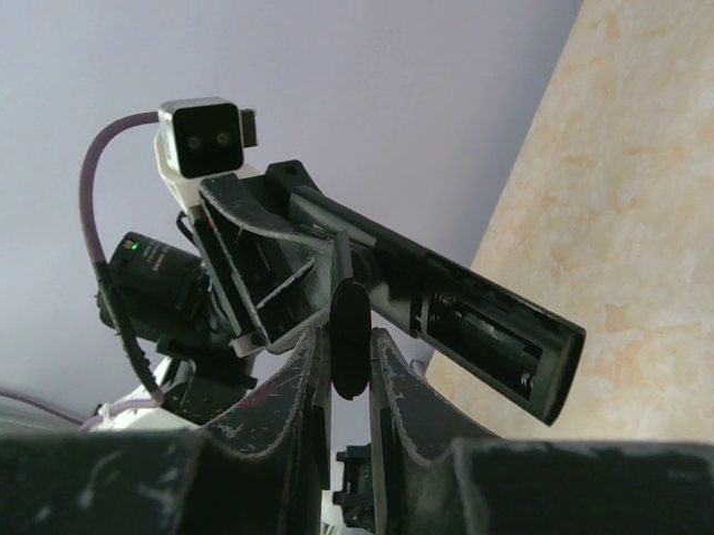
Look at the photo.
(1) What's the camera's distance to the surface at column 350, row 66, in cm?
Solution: Looks like 70.0cm.
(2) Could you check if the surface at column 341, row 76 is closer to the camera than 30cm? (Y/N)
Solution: N
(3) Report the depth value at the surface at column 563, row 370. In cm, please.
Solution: Somewhere near 14.6cm.
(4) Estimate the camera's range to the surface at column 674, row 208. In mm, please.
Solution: 397mm.
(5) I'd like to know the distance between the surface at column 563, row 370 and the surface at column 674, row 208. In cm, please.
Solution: My estimate is 33.2cm.
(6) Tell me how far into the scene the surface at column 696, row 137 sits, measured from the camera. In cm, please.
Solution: Maybe 39.7cm.
